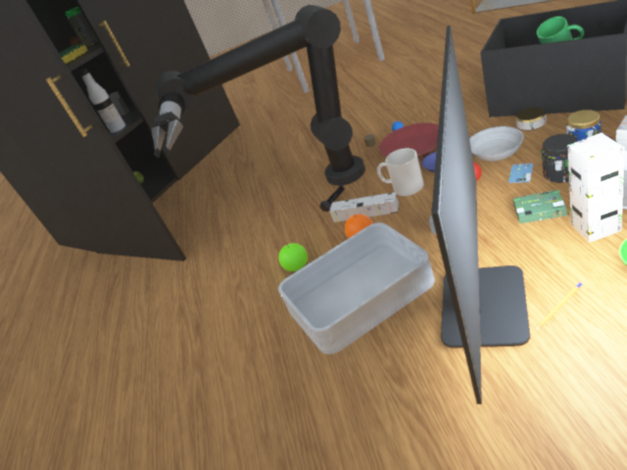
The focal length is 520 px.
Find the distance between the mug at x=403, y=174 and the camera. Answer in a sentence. The mug at x=403, y=174 sits about 1.45 metres away.
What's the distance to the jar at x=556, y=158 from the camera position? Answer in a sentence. That's 1.27 metres.
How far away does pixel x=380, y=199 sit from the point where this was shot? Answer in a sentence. The camera is 1.45 metres from pixel x=380, y=199.
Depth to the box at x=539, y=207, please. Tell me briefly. 1.24 metres from the camera.
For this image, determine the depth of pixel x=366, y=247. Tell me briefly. 1.33 metres from the camera.
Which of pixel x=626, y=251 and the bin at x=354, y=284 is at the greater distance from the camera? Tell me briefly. The bin at x=354, y=284, I'd say.
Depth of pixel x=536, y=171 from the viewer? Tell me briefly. Roughly 1.39 metres.
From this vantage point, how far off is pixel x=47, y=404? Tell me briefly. About 1.30 metres.
